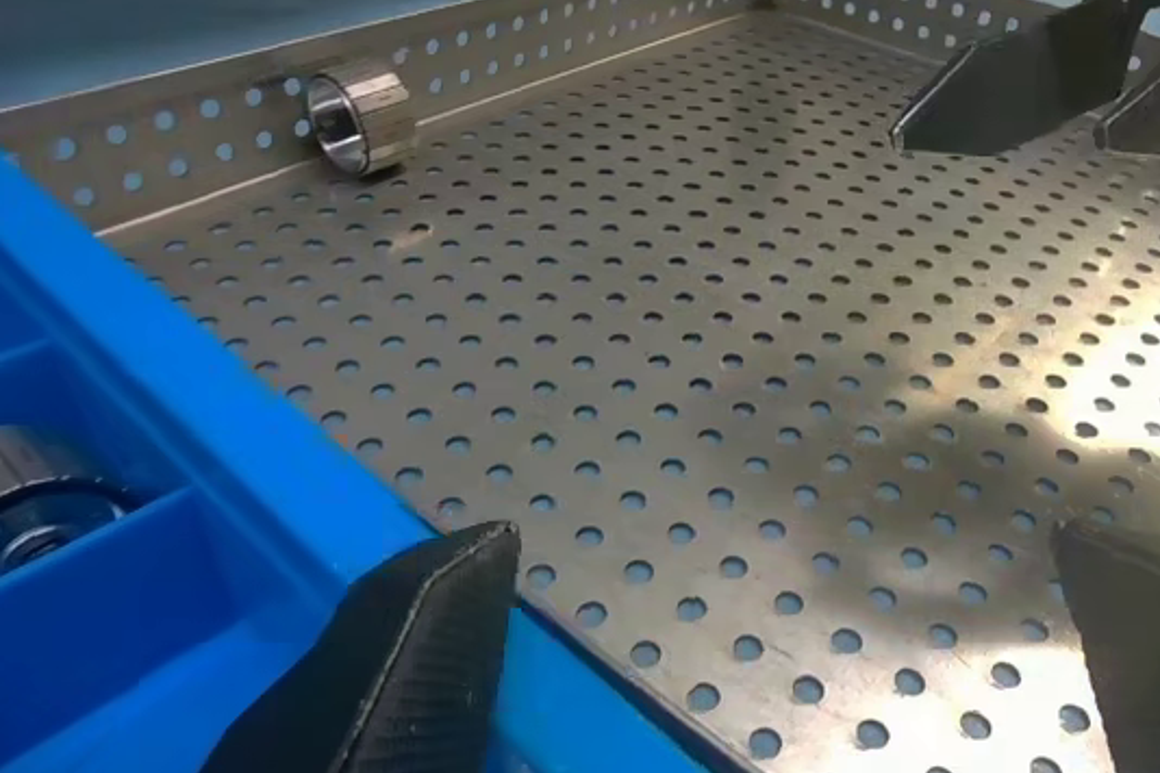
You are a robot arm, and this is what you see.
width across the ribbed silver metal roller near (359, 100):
3.4 centimeters
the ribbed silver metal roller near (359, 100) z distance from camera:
29.3 centimeters
